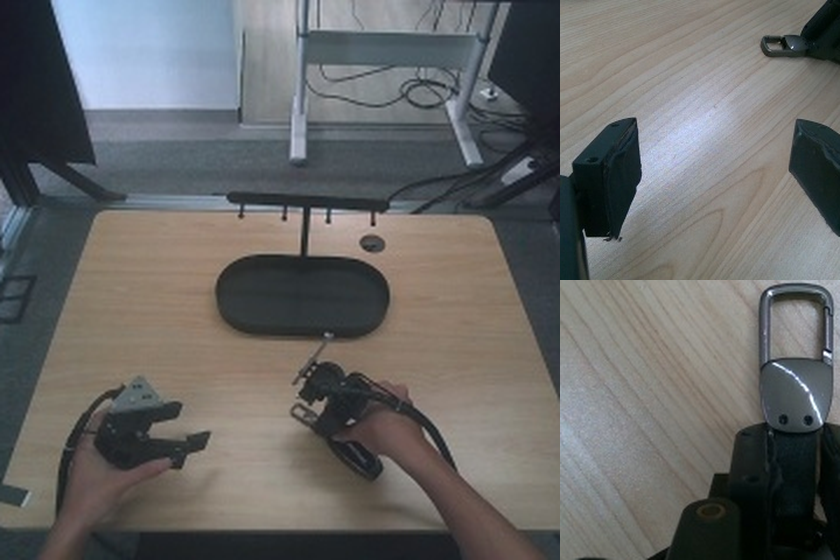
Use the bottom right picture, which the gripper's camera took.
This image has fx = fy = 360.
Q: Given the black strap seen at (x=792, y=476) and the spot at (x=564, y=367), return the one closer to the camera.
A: black strap seen at (x=792, y=476)
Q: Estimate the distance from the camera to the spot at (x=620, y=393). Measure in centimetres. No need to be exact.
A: 12
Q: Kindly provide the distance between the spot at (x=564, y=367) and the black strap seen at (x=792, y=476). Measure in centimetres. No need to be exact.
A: 8
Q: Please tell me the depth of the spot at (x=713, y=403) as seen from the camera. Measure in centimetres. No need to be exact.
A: 11
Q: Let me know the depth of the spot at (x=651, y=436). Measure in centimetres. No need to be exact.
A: 12
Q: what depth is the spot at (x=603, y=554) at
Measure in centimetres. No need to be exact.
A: 12
